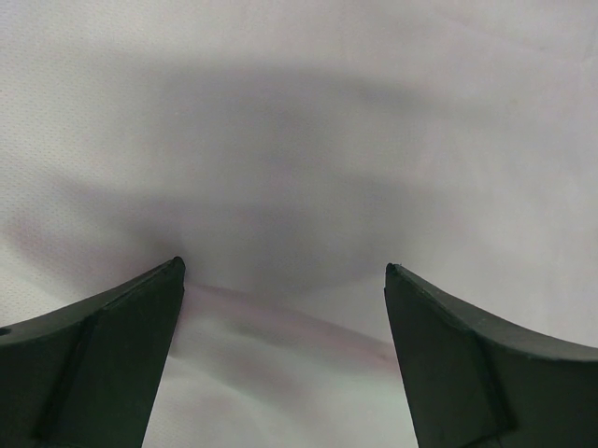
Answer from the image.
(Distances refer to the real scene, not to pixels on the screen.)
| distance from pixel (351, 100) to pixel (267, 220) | 63 mm |
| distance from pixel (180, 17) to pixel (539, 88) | 170 mm |
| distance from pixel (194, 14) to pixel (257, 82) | 31 mm |
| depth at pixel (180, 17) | 128 mm |
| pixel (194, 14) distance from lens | 129 mm |
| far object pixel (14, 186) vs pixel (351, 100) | pixel (351, 100) |
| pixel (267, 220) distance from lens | 159 mm |
